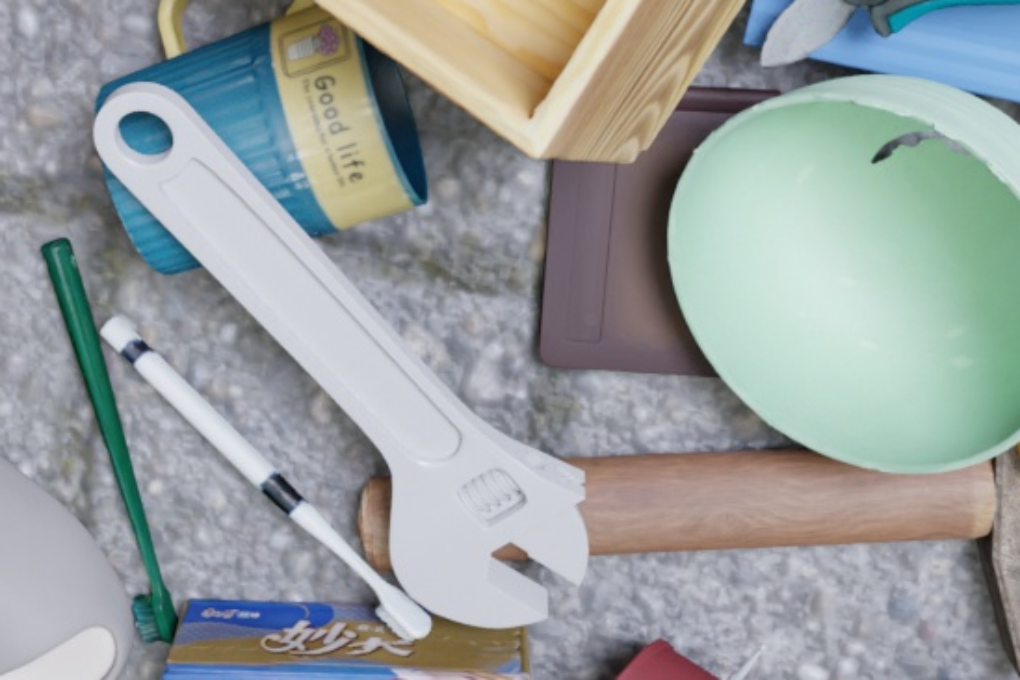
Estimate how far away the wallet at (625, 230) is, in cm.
67.8
